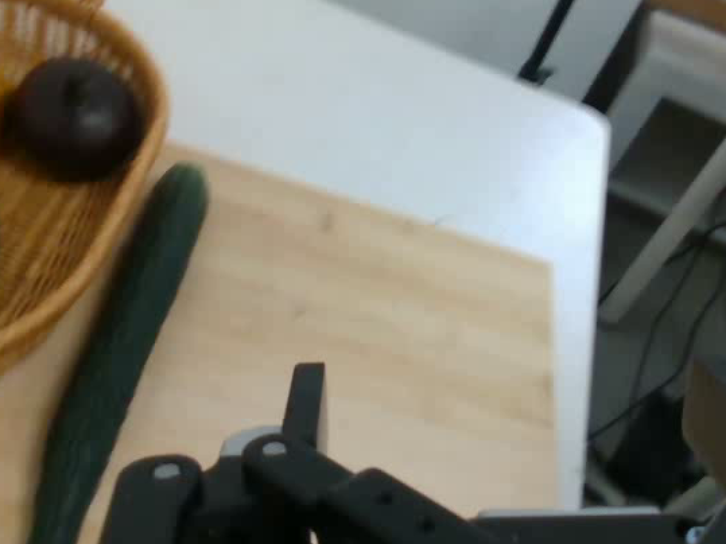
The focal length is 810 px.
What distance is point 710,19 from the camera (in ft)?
5.53

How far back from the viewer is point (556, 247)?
69.6 cm

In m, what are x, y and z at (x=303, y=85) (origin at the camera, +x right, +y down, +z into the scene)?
(-0.053, -0.169, 0.741)

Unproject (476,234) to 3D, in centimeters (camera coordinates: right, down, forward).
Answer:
(9.4, -3.1, 67.4)

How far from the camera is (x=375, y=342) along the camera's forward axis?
563mm

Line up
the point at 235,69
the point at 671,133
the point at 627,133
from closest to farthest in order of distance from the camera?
the point at 235,69 < the point at 627,133 < the point at 671,133

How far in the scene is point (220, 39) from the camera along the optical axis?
0.75 m

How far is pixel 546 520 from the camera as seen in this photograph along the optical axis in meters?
0.12

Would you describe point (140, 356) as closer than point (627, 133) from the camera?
Yes

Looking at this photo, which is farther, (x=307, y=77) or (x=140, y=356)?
(x=307, y=77)

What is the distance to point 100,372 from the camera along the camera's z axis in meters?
0.45

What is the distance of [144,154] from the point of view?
1.659 feet

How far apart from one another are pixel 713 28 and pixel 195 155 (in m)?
1.42

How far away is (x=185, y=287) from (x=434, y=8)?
1.07 metres

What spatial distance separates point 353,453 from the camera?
497 millimetres

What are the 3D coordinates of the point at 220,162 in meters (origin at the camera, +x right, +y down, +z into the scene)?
(-0.111, -0.085, 0.637)

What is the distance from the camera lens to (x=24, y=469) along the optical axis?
17.02 inches

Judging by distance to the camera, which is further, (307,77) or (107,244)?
(307,77)

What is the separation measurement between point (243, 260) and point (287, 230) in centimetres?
4.9

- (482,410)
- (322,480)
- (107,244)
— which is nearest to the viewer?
(322,480)

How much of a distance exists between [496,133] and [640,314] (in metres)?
1.22

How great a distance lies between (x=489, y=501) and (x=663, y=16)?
1473 mm

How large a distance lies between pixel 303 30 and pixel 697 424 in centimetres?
69.2
